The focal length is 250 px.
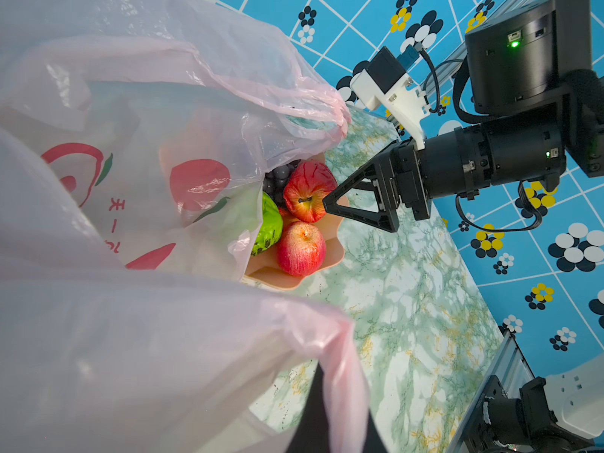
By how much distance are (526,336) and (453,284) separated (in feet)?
0.911

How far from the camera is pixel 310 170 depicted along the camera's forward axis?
0.305 metres

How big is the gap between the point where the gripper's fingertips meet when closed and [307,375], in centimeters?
25.9

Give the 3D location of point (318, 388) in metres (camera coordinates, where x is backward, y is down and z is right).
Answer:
(-0.073, 0.041, 0.005)

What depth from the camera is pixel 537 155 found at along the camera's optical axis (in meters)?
0.168

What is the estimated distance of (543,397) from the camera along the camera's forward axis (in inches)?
14.80

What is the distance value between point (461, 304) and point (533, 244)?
26.0 cm

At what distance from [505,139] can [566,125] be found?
41 millimetres

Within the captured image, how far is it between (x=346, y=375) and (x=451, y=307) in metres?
0.612

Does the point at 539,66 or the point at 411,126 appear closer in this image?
the point at 539,66

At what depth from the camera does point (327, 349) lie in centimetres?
8.7

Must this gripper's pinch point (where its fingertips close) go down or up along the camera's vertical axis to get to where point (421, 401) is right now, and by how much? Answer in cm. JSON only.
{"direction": "down", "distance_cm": 21.7}

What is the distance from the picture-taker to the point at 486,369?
537 mm

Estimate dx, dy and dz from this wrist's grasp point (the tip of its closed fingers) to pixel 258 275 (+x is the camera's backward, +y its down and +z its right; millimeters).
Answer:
(-186, 2, -56)

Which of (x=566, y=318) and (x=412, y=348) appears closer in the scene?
(x=412, y=348)

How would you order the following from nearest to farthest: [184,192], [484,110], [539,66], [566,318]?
[539,66] < [484,110] < [184,192] < [566,318]

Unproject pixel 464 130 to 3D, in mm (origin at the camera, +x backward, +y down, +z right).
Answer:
(-202, -79, 143)

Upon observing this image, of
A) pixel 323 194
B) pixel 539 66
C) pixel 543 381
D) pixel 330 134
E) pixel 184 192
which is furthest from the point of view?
pixel 543 381

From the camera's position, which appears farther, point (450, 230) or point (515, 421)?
point (450, 230)

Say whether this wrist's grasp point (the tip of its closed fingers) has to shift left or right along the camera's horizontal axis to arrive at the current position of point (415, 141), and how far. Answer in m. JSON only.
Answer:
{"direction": "right", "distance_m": 0.092}

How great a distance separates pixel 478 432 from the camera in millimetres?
427

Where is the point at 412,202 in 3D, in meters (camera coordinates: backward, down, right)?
(-0.209, -0.020, 0.097)

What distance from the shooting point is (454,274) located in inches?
25.03

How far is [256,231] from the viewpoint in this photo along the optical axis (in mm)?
235

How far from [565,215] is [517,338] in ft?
1.123

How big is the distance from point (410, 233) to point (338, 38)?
46.0 centimetres

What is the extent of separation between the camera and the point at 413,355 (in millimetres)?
437
